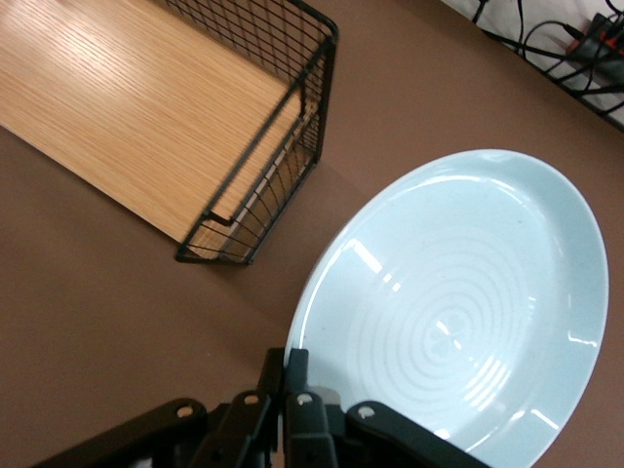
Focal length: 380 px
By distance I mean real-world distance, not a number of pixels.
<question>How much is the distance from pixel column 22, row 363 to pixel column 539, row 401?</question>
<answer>512 mm</answer>
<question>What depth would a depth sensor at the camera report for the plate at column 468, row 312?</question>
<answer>195 mm</answer>
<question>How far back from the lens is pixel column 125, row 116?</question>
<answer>394 mm</answer>
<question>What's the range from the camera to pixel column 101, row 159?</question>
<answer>395 mm</answer>
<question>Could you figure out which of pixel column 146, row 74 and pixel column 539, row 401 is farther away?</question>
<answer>Pixel column 146, row 74</answer>
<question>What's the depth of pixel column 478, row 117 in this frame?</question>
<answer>465 mm</answer>
